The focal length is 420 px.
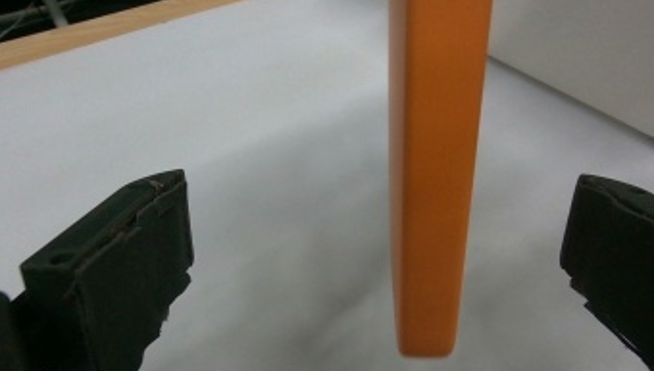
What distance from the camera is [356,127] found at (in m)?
0.259

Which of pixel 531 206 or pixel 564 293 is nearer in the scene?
pixel 564 293

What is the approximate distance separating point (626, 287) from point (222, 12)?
0.380 m

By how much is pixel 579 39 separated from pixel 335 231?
7.52 inches

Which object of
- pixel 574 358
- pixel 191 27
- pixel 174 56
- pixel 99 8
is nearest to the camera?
pixel 574 358

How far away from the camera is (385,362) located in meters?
0.162

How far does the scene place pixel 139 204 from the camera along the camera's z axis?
0.261ft

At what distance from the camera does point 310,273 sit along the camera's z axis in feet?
0.622

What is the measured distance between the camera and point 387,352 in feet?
0.538

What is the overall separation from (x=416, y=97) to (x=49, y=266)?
0.194ft

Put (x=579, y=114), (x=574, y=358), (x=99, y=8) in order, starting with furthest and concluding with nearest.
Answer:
(x=99, y=8) > (x=579, y=114) > (x=574, y=358)

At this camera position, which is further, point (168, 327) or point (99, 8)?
point (99, 8)

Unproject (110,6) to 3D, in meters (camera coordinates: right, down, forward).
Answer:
(-0.928, -0.768, 1.792)

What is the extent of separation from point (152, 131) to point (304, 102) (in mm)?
97

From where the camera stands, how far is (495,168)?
0.233 m

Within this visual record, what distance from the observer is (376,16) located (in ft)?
1.195

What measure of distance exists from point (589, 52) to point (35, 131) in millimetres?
346

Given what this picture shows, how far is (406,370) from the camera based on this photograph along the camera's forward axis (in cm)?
15.9

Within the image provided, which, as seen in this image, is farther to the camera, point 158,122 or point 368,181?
point 158,122

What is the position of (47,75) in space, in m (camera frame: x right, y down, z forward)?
(-0.206, -0.081, 0.309)

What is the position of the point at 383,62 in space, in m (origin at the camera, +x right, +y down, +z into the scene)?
(0.043, -0.093, 0.311)

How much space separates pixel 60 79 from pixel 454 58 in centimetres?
32.9

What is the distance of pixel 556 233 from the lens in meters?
0.201
